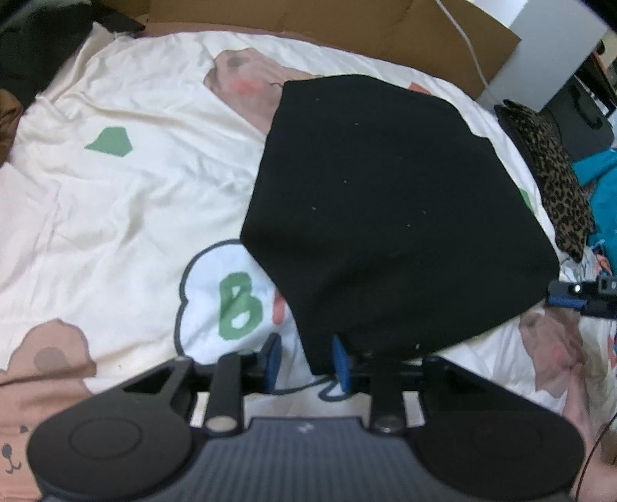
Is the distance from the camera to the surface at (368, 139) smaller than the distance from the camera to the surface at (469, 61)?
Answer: yes
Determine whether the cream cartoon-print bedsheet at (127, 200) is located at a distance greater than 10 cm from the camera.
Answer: yes
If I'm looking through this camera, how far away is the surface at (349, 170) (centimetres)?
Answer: roughly 23 cm
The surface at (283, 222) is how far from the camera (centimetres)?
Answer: roughly 19 cm
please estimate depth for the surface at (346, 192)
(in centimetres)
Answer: roughly 22 cm
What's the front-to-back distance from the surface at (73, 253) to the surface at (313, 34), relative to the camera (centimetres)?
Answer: roughly 25 cm
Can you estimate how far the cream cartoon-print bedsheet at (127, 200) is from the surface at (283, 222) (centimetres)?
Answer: roughly 13 cm
